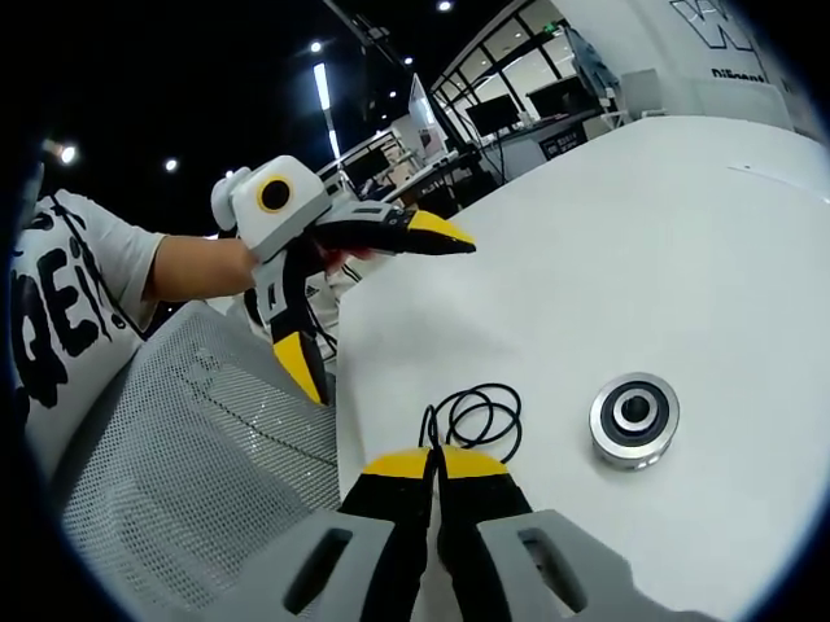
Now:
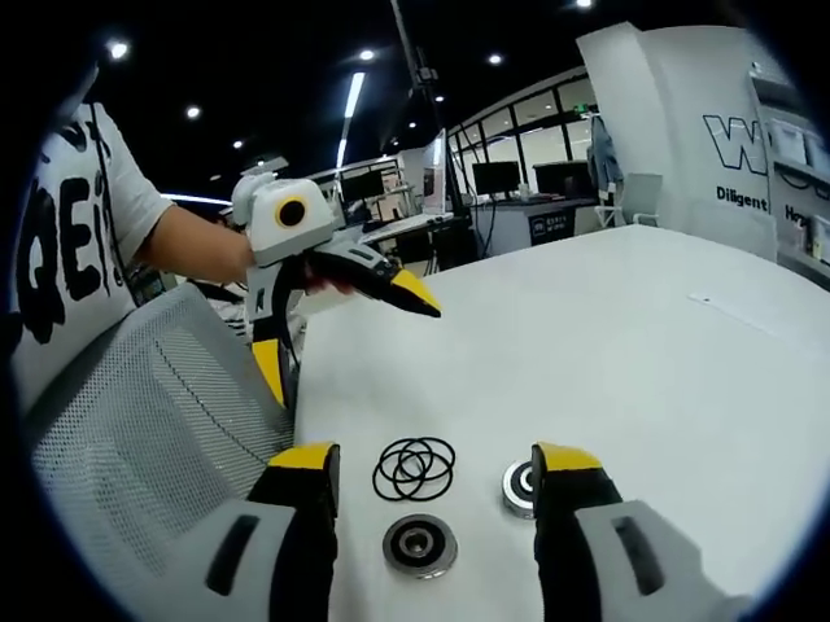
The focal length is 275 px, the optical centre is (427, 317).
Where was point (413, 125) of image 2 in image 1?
[393, 94]
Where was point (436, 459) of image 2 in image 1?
[497, 410]
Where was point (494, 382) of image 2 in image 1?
[549, 298]
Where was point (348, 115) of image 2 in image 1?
[325, 107]
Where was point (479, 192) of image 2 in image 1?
[482, 134]
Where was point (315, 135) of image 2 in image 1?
[300, 134]
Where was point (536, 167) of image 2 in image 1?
[529, 95]
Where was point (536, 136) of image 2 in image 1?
[518, 66]
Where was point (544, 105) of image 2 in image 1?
[513, 35]
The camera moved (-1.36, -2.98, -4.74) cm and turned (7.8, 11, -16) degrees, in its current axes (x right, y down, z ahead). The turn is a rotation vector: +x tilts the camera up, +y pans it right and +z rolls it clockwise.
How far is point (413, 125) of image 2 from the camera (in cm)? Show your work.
Same point in image 1: (393, 94)
Lens distortion: too large to triangulate
Depth ≈ 383.7 cm
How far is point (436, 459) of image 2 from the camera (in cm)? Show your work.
Same point in image 1: (497, 410)
Lens distortion: too large to triangulate
Depth ≈ 19.0 cm
